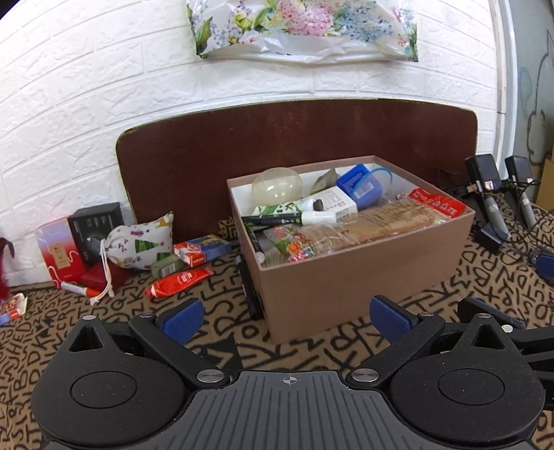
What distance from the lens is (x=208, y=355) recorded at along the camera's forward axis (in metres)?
0.275

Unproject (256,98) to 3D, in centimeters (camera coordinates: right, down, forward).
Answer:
(-3.8, -22.5, 42.9)

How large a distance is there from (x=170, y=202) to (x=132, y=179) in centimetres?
8.4

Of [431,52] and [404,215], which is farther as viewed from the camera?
[431,52]

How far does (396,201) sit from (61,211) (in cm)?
61.1

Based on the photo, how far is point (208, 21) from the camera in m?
0.300

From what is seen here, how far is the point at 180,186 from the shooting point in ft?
1.451

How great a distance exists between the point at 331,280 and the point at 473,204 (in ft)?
1.381

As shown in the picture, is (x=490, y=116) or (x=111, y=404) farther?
(x=490, y=116)

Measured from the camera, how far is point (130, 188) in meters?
0.420

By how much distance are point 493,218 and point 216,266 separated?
54.1cm

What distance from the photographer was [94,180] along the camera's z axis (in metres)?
0.402

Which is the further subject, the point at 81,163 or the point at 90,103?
the point at 81,163

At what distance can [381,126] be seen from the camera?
0.481 meters

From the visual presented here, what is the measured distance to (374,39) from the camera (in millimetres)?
385

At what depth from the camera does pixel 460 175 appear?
22.69 inches

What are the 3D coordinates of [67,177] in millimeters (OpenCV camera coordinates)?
(-402, -95, 380)
